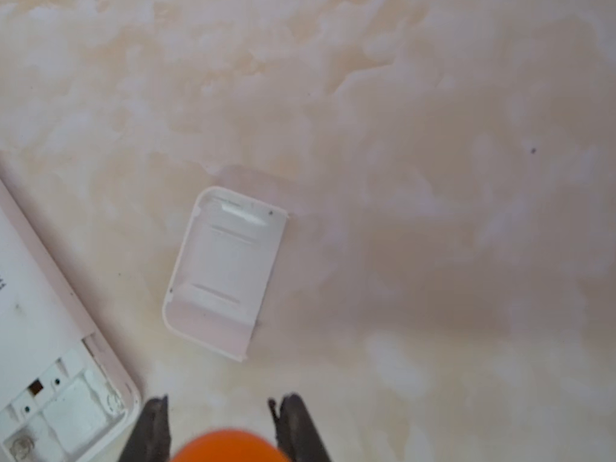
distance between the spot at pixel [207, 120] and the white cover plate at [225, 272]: 6 centimeters
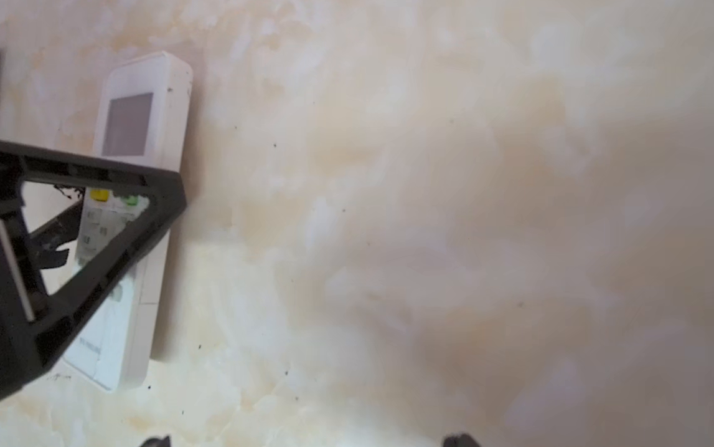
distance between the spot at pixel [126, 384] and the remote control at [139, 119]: 10 centimeters
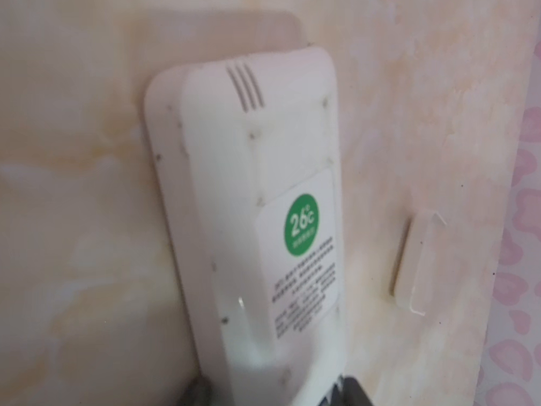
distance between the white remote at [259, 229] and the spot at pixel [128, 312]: 3 centimeters
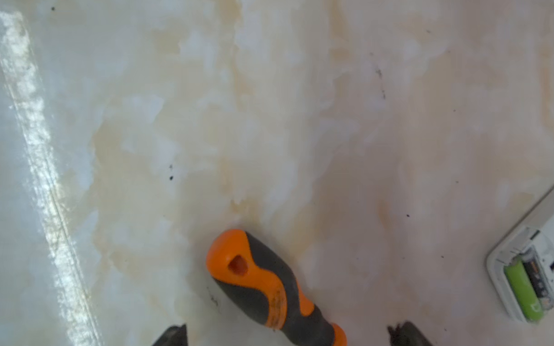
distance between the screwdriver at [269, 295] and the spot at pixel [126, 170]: 7 centimeters
